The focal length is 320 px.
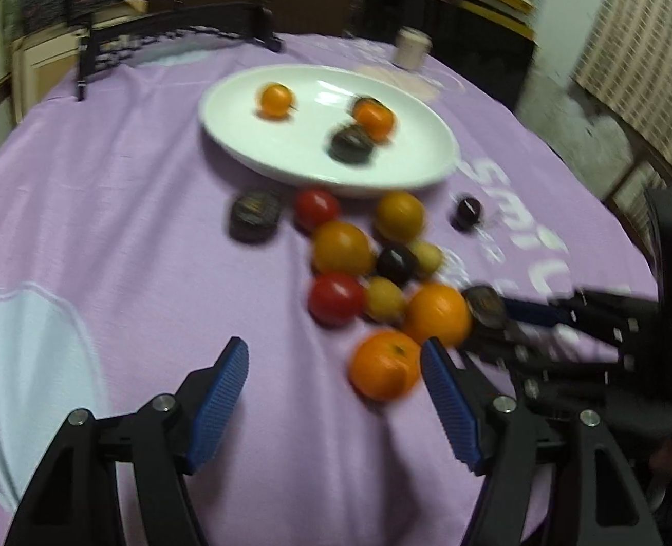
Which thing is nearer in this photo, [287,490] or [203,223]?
[287,490]

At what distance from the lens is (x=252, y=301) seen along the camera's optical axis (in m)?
0.177

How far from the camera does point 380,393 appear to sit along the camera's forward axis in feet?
0.466

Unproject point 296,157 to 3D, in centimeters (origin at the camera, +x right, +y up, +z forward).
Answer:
(-3.4, 10.0, 25.9)

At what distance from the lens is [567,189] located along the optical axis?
1.189 ft

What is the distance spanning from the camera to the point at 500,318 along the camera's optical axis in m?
0.171

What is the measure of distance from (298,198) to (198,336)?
109 mm

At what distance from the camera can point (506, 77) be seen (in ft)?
3.957

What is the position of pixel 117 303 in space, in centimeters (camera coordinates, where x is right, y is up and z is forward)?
(-12.6, -1.9, 15.1)

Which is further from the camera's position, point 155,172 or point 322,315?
point 155,172

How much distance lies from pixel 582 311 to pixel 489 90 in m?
1.578

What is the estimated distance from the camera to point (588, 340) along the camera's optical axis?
8.01 inches

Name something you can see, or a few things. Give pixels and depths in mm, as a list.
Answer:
- mandarin (385,365): 143 mm

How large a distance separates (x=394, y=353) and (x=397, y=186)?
122mm

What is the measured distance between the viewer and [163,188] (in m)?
0.206

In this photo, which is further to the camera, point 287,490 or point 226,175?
point 226,175

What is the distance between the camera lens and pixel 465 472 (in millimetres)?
133

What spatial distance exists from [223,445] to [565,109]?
1829 millimetres
